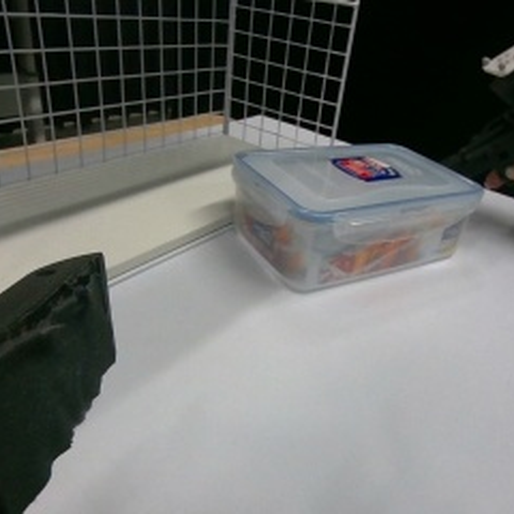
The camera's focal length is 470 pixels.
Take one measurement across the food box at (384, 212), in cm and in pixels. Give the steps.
Actual span ≈ 19.7 cm
Edges: (238, 225), (477, 204)
Apparent span = sqrt((477 - 238)^2 + (225 - 204)^2) = 240 px
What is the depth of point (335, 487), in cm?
21.2
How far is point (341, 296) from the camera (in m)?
0.347
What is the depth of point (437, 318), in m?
0.339
